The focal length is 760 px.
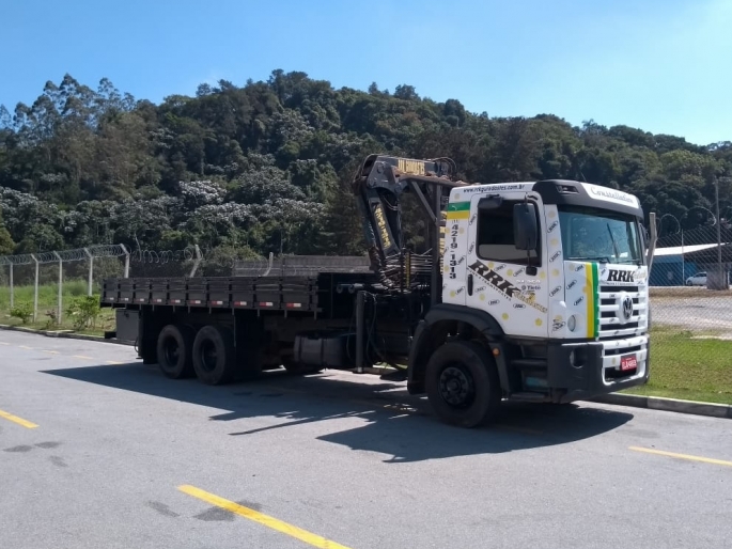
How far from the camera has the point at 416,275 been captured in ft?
33.7

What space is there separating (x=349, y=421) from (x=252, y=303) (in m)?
3.30

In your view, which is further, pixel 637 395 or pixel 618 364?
pixel 637 395

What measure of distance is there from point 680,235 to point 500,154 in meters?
32.1

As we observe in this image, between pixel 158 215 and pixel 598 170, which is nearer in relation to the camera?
pixel 598 170

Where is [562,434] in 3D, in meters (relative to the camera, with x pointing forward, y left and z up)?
(8.43, -2.19, -1.78)

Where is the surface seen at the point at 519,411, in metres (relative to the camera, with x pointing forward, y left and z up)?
(9.70, -1.98, -1.76)

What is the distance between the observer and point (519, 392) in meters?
8.29

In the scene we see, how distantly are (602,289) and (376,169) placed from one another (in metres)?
3.92

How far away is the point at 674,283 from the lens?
22.1 m

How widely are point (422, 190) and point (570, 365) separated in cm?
430

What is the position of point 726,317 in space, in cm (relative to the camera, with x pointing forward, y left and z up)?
(2105, -1010, -121)

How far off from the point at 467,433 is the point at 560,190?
287cm

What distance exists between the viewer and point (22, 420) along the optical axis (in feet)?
31.6

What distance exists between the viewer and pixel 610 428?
8705 mm

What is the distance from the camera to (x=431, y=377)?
894 cm

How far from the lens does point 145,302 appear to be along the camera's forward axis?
14304mm

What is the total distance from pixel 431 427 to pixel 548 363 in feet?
5.59

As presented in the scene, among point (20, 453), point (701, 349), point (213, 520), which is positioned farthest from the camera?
point (701, 349)

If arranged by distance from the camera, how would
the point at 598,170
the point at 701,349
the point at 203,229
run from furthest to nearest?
the point at 203,229, the point at 598,170, the point at 701,349

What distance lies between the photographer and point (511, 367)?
27.0 feet

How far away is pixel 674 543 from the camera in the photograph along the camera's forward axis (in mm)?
4980

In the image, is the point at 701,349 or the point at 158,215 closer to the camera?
the point at 701,349
